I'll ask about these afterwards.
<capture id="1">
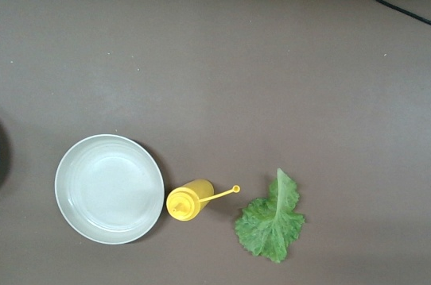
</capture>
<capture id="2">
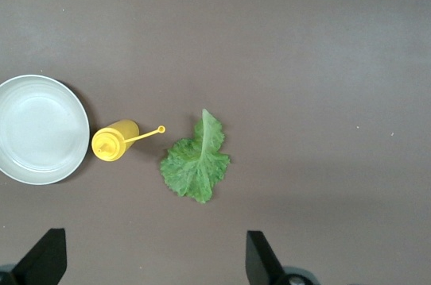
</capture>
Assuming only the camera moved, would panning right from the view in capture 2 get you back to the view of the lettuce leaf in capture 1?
No.
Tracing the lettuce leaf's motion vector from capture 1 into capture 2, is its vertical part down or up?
Up.
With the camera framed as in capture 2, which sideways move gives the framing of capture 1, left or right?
Left.
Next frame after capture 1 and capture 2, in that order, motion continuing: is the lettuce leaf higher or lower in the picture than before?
Higher.
